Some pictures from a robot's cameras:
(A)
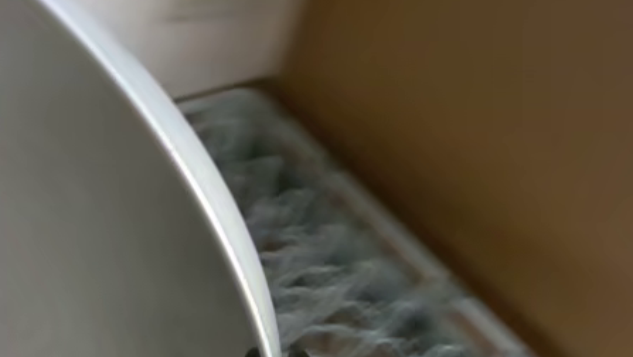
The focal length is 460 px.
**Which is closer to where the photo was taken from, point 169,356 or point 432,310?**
point 169,356

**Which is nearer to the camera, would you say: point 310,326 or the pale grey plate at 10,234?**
pale grey plate at 10,234

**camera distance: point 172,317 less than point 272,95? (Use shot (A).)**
yes

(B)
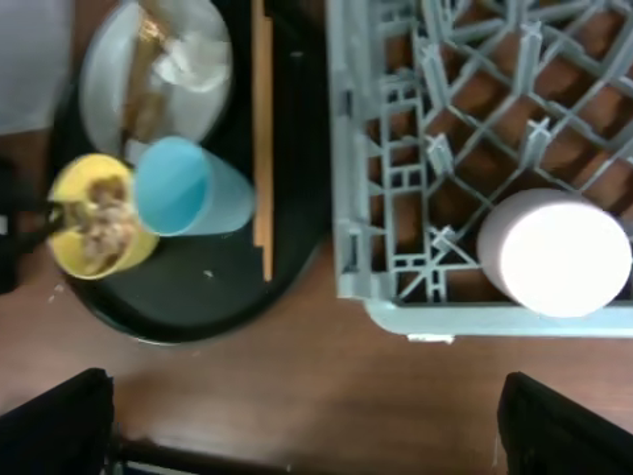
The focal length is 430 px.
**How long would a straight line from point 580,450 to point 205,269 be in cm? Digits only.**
37

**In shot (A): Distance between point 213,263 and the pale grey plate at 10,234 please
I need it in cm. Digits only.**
6

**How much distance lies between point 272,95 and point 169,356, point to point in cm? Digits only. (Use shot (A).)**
66

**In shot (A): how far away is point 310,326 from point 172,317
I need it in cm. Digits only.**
36

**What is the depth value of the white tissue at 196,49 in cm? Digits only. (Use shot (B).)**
38

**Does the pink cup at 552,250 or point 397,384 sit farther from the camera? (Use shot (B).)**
point 397,384

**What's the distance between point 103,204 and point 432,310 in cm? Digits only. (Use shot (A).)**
44

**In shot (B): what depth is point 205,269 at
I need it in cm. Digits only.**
41

